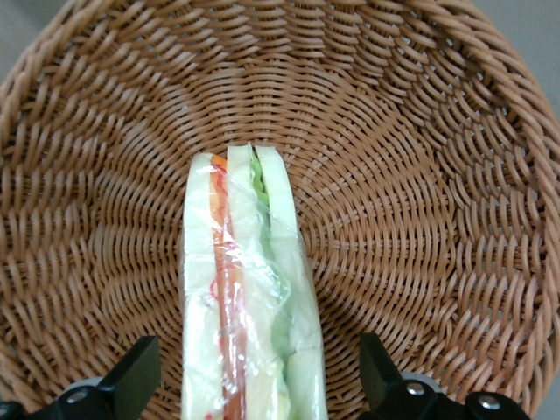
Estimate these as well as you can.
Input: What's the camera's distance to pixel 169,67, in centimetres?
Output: Around 19.3 centimeters.
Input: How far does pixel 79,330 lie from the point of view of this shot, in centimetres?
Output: Around 19.7 centimeters.
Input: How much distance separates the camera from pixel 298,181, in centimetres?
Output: Around 20.0 centimeters.
